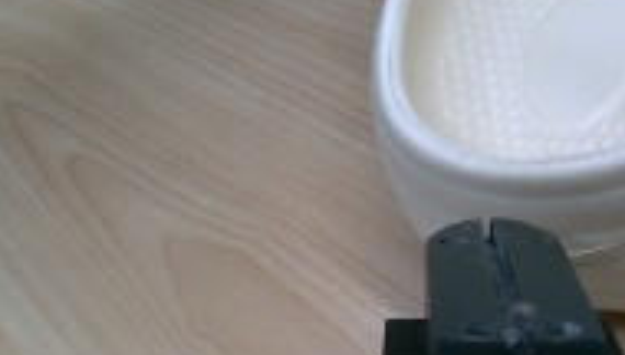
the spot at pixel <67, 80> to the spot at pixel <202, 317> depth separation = 92mm
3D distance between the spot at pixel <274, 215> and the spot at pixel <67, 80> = 118mm
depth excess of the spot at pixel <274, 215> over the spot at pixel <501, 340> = 120mm
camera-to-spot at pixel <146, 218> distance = 212mm
